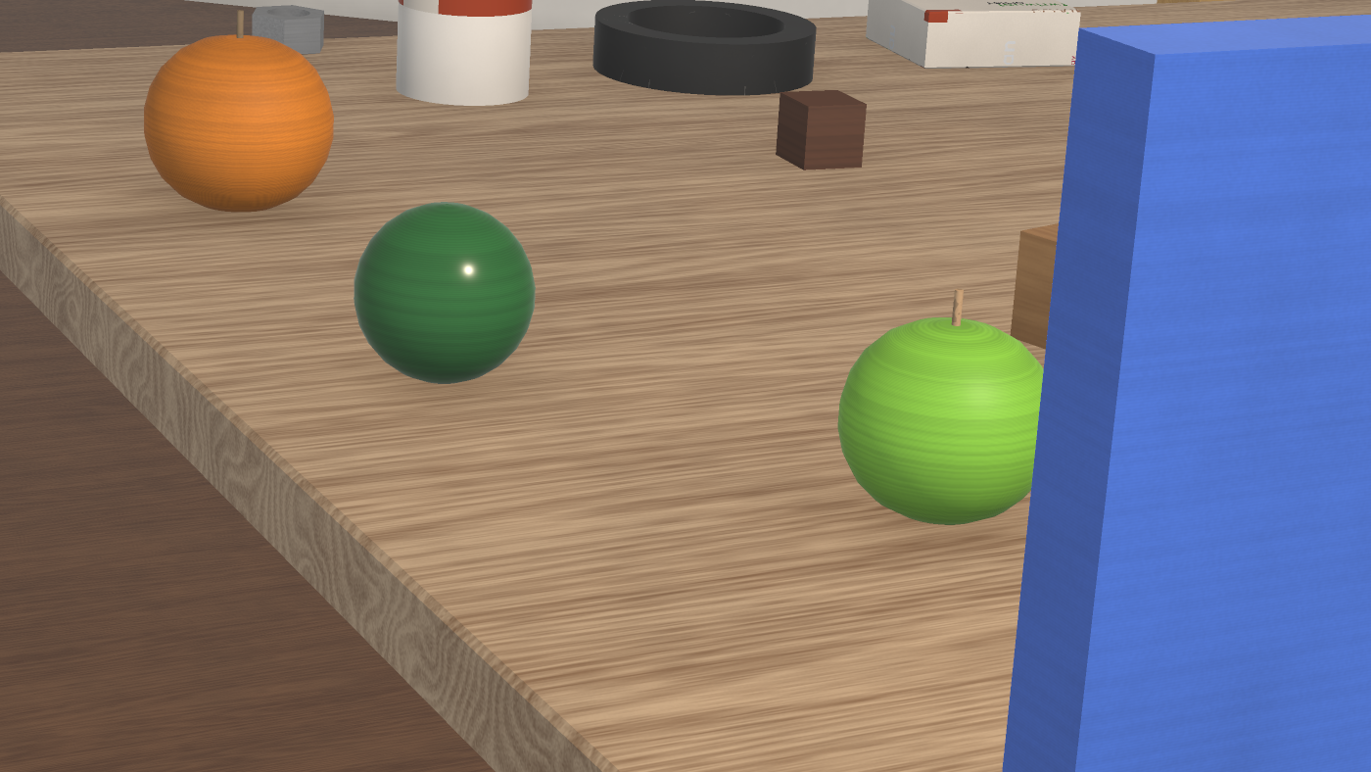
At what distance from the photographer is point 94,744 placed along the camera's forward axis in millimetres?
2110

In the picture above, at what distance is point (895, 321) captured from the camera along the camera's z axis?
3.302 feet

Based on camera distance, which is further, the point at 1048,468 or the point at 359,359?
the point at 359,359

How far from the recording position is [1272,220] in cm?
45.7

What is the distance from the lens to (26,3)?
4655 millimetres

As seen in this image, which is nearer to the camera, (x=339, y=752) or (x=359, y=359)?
(x=359, y=359)

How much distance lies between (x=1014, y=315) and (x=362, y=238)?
0.245 m

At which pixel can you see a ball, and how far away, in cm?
(444,293), 87.9 cm

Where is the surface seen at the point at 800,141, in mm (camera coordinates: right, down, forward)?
(48, -102, 1208)

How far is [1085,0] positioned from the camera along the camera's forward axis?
4456mm

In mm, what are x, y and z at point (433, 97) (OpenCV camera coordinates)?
(-112, -128, 1285)

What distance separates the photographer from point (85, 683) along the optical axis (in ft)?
7.248

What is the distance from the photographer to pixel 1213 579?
18.68 inches

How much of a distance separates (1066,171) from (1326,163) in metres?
0.041

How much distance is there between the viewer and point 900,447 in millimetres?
792

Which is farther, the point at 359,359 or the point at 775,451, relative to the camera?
the point at 359,359

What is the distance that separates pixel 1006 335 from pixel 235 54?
37.4cm

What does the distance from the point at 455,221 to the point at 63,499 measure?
176.0 centimetres
